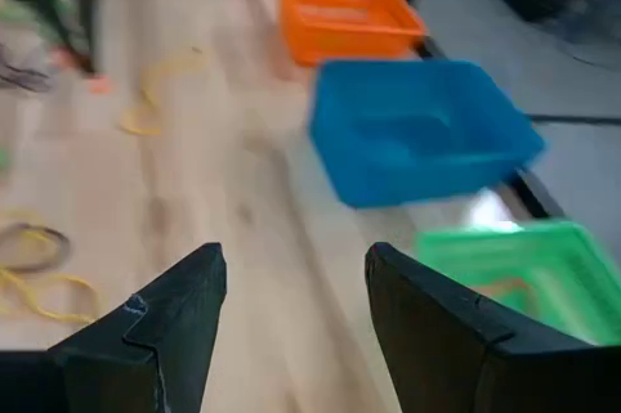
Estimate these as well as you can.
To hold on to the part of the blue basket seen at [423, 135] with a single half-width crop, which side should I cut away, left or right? left
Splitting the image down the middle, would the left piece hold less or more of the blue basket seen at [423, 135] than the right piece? less
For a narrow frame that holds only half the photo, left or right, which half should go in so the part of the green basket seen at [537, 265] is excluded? left
